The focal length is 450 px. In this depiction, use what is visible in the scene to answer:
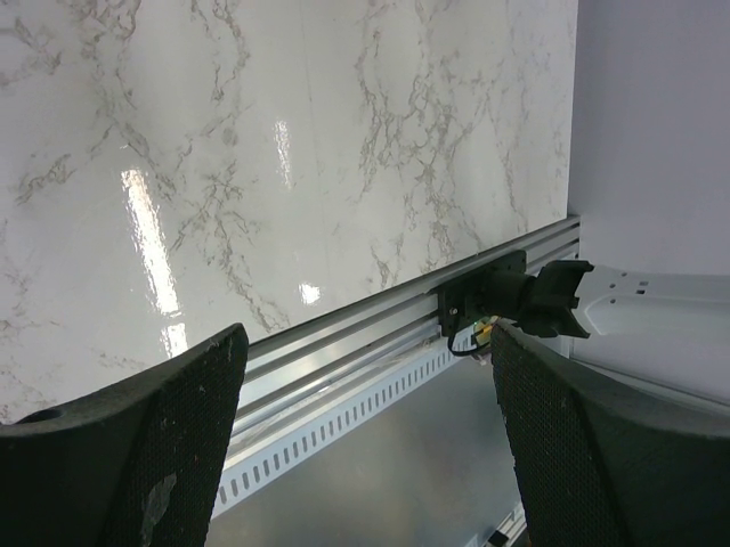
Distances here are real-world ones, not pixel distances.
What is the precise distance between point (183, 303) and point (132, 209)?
0.077 m

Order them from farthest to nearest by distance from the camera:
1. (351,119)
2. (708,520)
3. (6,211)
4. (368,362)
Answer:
(368,362) > (351,119) > (6,211) > (708,520)

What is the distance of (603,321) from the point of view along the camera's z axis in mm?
460

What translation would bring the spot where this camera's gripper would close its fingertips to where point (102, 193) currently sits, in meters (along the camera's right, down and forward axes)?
(-0.172, -0.071, 0.135)

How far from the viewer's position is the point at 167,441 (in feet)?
0.306

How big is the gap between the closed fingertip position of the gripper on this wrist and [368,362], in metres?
0.341

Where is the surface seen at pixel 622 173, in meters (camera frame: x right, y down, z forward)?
(0.412, -0.167, 0.730)

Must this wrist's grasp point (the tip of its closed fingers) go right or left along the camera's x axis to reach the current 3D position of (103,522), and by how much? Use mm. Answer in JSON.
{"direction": "left", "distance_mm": 42}

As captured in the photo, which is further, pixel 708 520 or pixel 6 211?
pixel 6 211

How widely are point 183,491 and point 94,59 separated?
278 mm

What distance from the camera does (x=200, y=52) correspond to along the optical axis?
0.311 m

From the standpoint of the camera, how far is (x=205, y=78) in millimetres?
317

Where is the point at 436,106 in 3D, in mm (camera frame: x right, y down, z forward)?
(71, -185, 489)

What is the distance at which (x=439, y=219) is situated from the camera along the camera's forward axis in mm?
527

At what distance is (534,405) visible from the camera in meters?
0.109

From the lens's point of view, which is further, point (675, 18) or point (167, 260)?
point (675, 18)

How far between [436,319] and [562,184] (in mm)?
361

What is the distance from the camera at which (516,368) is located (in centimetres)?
12.2

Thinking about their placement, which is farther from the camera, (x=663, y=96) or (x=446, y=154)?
(x=663, y=96)

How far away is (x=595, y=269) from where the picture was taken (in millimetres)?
490

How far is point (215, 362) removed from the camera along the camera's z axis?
0.121 metres

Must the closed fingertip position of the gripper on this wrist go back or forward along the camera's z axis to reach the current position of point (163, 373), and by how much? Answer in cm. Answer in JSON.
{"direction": "back", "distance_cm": 4.7}

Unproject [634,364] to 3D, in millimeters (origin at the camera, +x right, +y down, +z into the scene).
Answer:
(468, 158, 788)

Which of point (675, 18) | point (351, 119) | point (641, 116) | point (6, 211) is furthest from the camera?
point (641, 116)

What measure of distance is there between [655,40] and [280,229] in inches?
25.00

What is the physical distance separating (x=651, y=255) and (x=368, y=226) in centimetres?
54.8

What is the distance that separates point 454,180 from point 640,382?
0.547 metres
